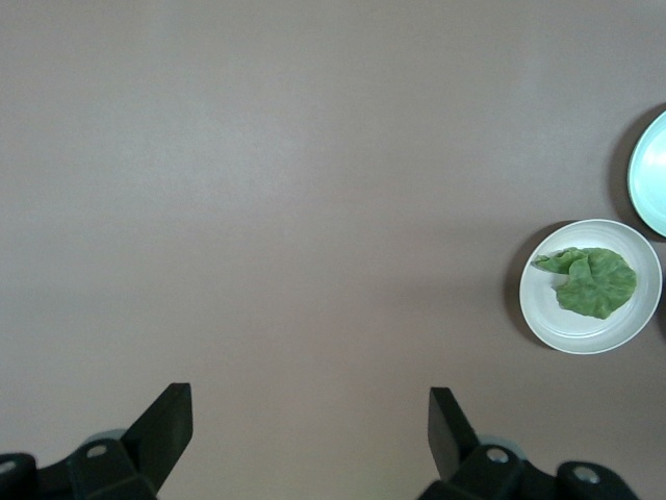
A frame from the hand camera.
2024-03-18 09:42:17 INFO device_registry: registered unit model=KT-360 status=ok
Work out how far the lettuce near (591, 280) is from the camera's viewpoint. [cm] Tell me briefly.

57.5 centimeters from the camera.

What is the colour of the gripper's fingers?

Black

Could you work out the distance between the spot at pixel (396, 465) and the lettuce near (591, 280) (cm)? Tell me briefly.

approx 41.3 centimeters

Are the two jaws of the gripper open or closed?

The jaws of the gripper are open.

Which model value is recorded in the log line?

KT-360

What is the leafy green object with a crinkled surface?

It is a piece of lettuce.

